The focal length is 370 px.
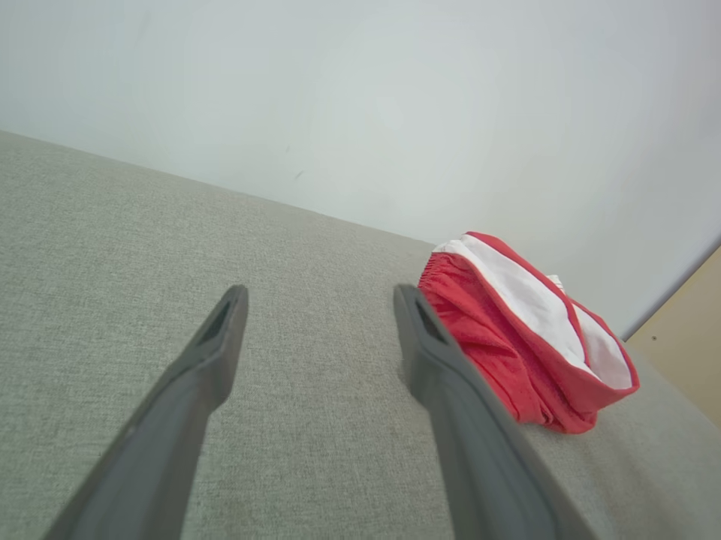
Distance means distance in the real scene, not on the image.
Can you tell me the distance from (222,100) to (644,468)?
2.021 ft

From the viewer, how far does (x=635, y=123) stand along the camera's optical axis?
0.79m

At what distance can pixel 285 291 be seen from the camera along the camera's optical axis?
0.27 meters

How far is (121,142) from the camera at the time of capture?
0.48m

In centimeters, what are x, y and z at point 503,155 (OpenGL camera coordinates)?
(26.7, 21.7, -72.3)

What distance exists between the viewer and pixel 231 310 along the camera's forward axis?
0.09 m

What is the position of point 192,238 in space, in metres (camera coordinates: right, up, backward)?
(-0.133, 0.025, -0.277)

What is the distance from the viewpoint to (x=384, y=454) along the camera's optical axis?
0.682ft

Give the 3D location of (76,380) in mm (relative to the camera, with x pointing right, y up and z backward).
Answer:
(-130, -51, -154)

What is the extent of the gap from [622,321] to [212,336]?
1404 mm

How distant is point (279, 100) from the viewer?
20.85 inches

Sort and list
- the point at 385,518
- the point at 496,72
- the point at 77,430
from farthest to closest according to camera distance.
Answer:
the point at 496,72
the point at 385,518
the point at 77,430

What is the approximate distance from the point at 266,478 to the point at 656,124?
39.49 inches

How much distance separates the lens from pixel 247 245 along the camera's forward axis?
30.4 cm

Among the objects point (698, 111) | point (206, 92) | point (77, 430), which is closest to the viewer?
point (77, 430)

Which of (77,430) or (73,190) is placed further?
(73,190)

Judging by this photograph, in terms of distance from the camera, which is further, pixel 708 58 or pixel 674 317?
pixel 674 317

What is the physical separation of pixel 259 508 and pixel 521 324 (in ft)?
0.65

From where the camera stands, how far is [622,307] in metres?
1.17

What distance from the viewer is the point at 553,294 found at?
0.938 ft

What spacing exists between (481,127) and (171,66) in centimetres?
51.4

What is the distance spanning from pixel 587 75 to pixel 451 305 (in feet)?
2.17
